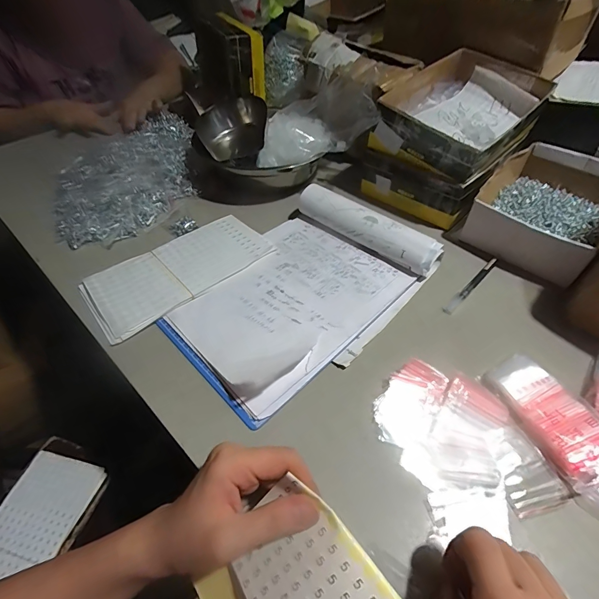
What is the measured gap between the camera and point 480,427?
32.9cm

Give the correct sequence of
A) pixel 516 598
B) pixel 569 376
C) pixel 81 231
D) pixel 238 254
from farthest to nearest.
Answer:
pixel 81 231 > pixel 238 254 > pixel 569 376 > pixel 516 598

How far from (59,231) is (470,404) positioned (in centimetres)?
63.8

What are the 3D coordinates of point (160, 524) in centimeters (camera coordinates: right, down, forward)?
(-10.4, 16.8, 26.0)

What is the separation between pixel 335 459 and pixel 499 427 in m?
0.158

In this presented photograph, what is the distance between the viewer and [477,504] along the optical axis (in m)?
0.291

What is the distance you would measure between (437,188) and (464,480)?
39.7 cm

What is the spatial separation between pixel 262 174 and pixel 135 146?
26.5 centimetres

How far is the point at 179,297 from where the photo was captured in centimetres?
44.3

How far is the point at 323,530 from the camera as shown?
9.49 inches

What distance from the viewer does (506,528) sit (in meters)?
0.283

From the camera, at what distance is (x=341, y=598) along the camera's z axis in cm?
22.4

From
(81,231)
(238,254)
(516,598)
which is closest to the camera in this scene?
(516,598)

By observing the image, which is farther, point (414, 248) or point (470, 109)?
point (470, 109)

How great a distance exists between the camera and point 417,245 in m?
0.453

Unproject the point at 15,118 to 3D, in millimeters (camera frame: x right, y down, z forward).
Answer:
(-762, -486, 935)

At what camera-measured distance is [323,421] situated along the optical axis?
349mm

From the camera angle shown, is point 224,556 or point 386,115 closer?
point 224,556

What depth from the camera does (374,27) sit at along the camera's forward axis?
2.796 feet

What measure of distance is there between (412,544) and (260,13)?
1338 mm

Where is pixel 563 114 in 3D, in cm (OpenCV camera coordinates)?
(48.8, -34.3, 64.4)

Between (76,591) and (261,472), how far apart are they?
0.543ft

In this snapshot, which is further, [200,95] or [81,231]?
[200,95]
